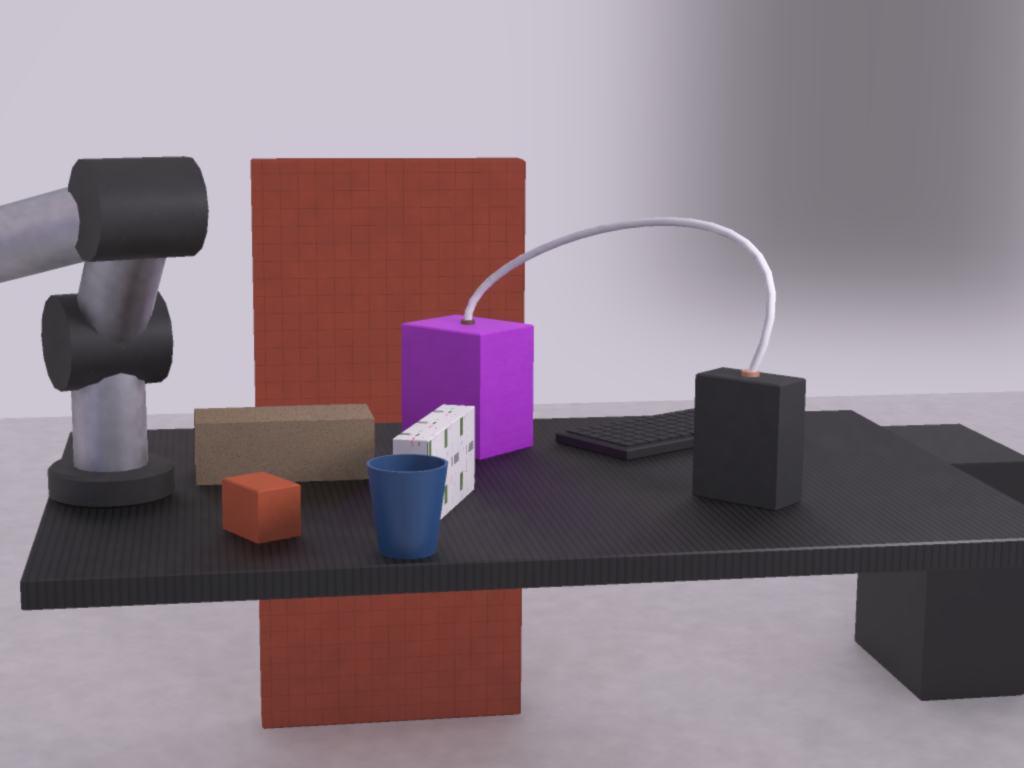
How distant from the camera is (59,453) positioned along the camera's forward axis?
574.2 centimetres

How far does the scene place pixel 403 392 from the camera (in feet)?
7.226

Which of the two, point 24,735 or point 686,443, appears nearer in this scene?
point 686,443

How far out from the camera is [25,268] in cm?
186.3

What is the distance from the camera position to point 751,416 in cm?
191.3

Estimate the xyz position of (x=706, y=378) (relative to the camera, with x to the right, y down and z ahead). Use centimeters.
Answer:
(21.3, -0.6, 194.3)

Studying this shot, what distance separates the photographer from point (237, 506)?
5.881 ft

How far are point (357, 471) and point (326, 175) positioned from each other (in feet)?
4.310

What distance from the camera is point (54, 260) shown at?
184.3 cm

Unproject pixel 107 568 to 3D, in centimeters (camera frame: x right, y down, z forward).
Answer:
(-38.3, 17.5, 168.4)

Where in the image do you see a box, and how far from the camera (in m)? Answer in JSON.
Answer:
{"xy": [284, 442], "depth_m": 2.014}

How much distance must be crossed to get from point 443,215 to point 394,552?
1646mm

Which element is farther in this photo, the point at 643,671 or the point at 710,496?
the point at 643,671

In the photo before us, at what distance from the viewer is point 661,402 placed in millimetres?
6657

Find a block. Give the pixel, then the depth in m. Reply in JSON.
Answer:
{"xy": [261, 507], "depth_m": 1.763}

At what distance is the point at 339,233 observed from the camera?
10.732ft

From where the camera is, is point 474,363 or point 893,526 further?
point 474,363

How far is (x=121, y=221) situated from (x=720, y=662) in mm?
2350

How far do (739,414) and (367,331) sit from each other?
149.0 centimetres
